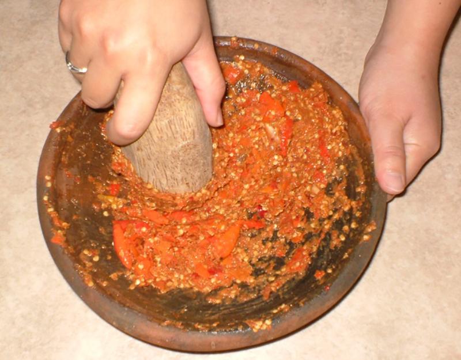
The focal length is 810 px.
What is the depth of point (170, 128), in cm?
54.0
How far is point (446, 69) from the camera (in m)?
0.739
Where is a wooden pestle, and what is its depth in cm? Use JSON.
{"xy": [174, 139], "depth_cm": 55.2}
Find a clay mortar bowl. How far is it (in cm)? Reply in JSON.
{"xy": [189, 305], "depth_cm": 55.2}
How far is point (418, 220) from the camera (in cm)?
66.5
